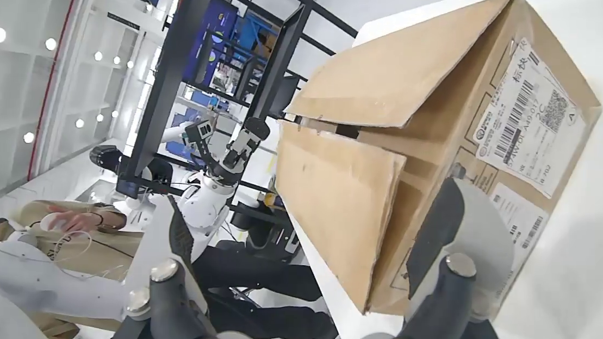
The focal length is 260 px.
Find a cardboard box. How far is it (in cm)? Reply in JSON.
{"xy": [476, 94], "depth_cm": 16.2}
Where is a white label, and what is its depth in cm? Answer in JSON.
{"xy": [529, 132], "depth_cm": 19.0}
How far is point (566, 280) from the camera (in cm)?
20.9
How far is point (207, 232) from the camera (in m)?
0.607
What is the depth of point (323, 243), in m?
0.242
